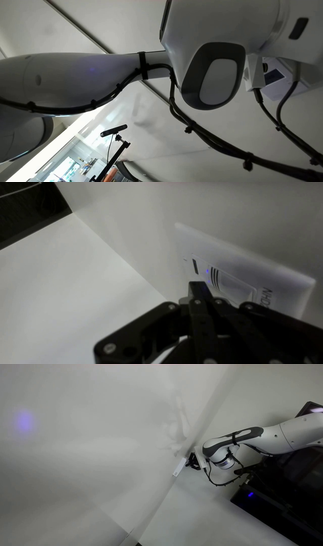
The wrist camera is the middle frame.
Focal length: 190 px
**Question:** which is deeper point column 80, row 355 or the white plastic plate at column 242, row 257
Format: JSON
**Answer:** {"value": "point column 80, row 355"}

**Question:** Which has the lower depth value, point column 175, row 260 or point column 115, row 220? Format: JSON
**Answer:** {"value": "point column 175, row 260"}

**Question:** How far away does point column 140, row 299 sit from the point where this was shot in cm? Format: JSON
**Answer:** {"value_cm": 39}

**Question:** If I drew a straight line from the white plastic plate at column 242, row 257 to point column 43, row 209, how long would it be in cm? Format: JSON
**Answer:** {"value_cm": 101}

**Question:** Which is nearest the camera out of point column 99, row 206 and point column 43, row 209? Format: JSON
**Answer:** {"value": "point column 99, row 206"}

